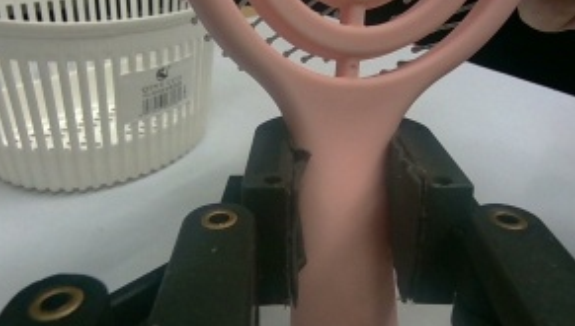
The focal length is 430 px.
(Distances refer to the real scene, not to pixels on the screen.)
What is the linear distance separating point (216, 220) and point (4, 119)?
198 mm

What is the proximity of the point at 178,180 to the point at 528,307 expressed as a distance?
0.242 metres

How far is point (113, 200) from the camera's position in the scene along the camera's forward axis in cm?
25.0

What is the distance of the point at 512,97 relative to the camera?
45.4 centimetres

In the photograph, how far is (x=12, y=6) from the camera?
0.847 feet

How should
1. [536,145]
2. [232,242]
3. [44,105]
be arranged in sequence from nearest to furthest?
[232,242]
[44,105]
[536,145]

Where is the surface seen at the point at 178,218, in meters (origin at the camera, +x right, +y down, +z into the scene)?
(-0.061, 0.031, 0.246)

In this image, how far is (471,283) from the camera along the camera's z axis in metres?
0.070

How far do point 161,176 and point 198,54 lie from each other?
3.16 inches

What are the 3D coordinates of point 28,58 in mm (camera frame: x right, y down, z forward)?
(-118, -48, 195)

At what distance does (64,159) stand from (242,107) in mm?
160

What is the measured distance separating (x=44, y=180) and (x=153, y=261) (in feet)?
0.270

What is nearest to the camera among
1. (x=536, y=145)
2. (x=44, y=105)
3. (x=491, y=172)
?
(x=44, y=105)

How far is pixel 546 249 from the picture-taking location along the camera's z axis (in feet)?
0.208

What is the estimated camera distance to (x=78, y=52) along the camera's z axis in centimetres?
20.0

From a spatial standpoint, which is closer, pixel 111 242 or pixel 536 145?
pixel 111 242

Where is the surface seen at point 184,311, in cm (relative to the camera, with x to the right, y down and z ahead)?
(-1.3, 1.8, 5.4)

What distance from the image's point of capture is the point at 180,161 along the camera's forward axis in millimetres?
290

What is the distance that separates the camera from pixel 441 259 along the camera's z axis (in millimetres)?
76

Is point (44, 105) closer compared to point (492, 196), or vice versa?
point (44, 105)

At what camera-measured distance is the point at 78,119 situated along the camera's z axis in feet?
0.730

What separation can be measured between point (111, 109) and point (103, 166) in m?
0.036

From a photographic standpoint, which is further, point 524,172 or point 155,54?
point 524,172
